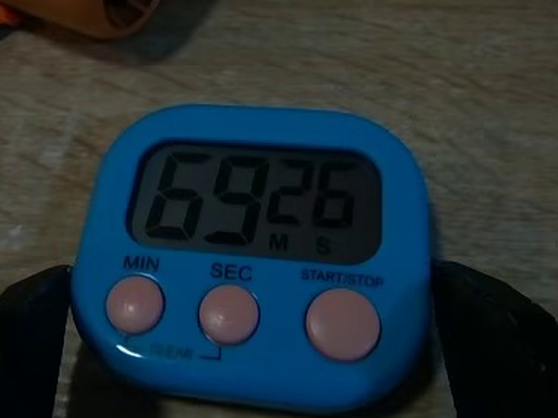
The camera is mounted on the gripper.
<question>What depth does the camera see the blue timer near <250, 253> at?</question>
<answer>I'd estimate 11.0 centimetres.</answer>
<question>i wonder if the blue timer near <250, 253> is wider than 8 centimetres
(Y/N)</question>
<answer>N</answer>
